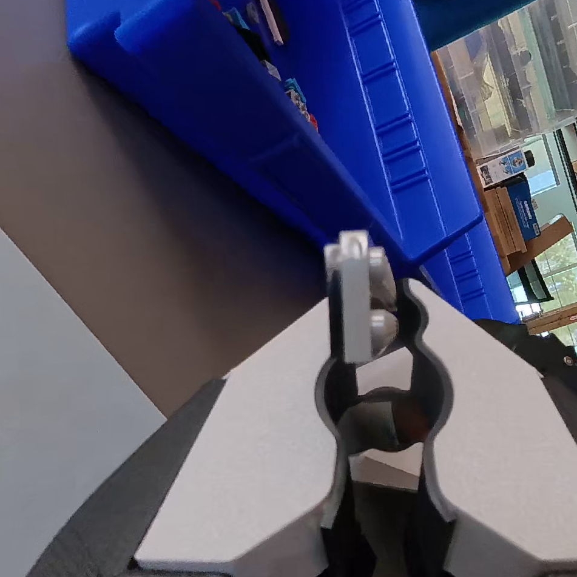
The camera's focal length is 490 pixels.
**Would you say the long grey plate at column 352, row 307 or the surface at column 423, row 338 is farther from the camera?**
The surface at column 423, row 338 is the more distant one.

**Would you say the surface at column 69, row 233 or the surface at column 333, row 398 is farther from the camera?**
The surface at column 69, row 233 is the more distant one.

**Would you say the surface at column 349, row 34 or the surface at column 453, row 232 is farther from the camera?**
The surface at column 349, row 34 is the more distant one.

